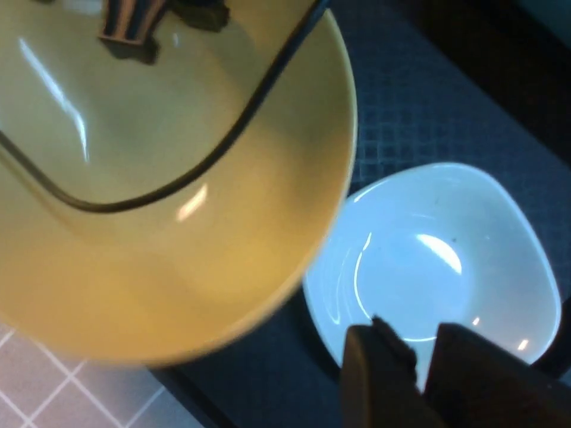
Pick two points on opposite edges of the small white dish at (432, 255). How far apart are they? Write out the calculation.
Physical size ≈ 12.8 cm
Opposite edges: (306, 306), (543, 248)
Size in pixels = √((543 - 306)² + (306 - 248)²) = 244 px
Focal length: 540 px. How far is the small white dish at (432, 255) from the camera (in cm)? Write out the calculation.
Depth = focal length · physical size / size in pixels = 540 · 12.8 / 244 = 28.3 cm
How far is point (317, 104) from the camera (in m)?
0.270
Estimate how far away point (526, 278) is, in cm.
29.3
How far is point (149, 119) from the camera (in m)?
0.336
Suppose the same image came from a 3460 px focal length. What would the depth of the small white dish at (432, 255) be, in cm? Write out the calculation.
Depth = focal length · physical size / size in pixels = 3460 · 12.8 / 244 = 181.5 cm
